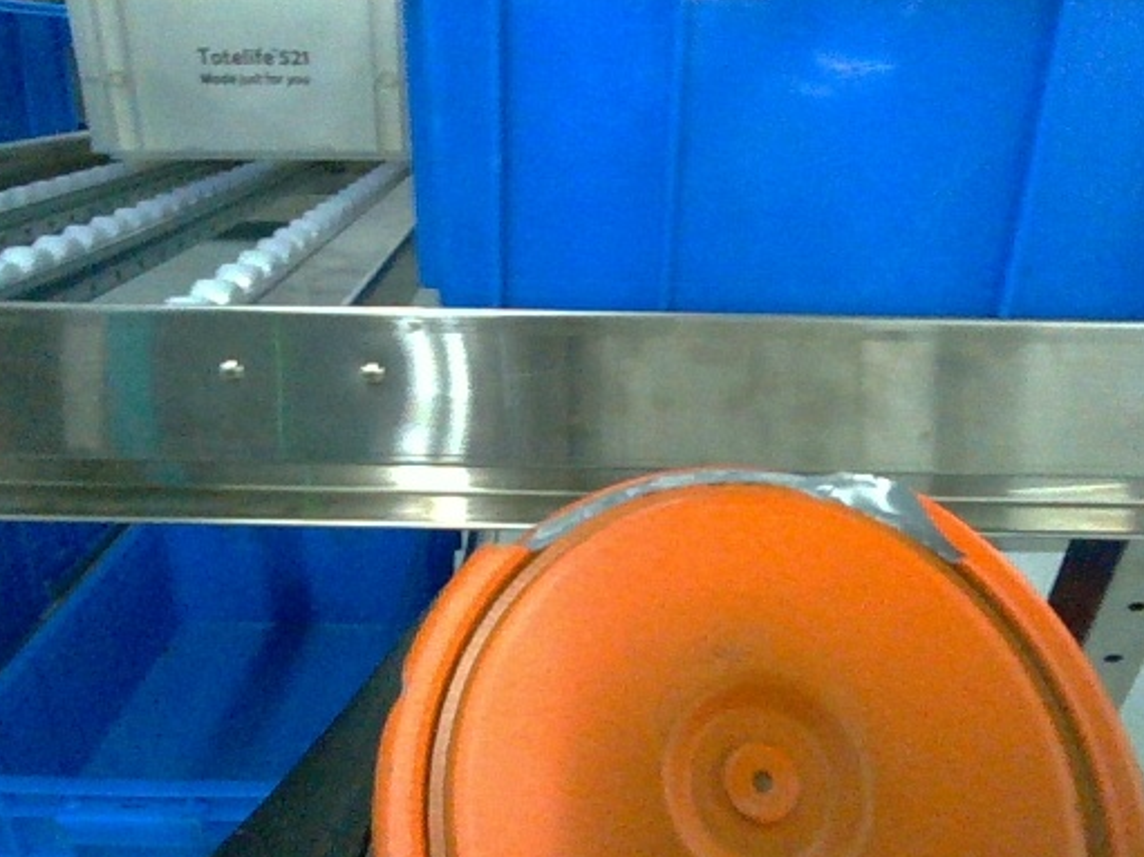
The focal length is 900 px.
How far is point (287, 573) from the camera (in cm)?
100.5
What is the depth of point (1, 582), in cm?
97.0
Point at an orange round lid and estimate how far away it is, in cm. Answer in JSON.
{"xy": [735, 699], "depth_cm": 7.0}
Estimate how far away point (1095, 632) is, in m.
0.60
